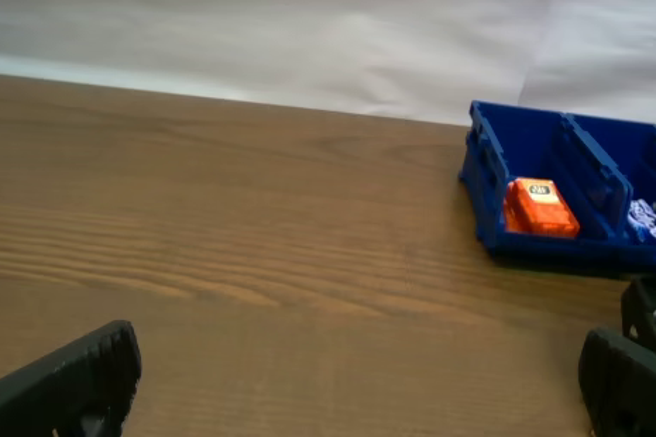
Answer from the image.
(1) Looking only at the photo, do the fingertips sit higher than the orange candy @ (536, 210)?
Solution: no
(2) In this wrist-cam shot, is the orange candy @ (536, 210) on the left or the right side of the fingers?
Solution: right
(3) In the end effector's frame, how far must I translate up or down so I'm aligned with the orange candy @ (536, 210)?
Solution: down by 11.2cm
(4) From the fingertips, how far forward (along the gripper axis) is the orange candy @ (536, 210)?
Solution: 26.4cm
